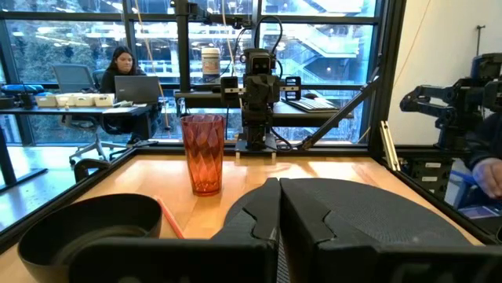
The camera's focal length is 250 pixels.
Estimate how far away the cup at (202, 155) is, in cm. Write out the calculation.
True size ≈ 16.9 cm
Endpoints: (202, 115), (202, 195)
Size in the image = 195 - 115 = 80 px
Depth = focal length * true size / size in the image = 250 * 16.9 / 80 = 52.8 cm
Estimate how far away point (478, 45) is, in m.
3.000
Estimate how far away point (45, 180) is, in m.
2.424
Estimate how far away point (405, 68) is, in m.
3.072
